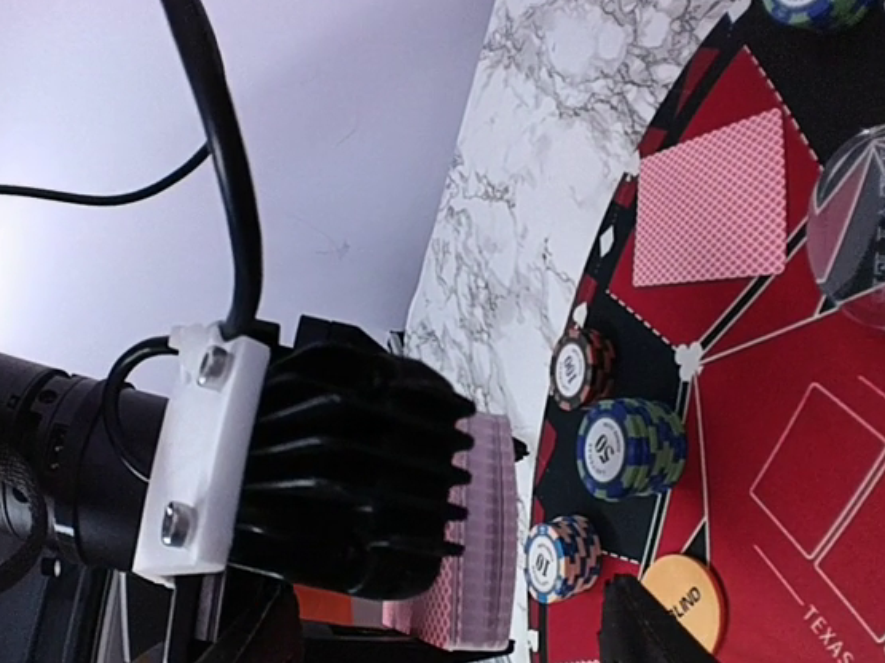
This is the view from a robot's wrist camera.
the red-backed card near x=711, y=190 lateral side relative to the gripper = Right
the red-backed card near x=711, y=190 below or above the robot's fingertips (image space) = Above
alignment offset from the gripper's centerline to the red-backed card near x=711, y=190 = 10.8 centimeters to the right and 5.0 centimeters up
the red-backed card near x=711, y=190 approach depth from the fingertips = 14.5 centimeters
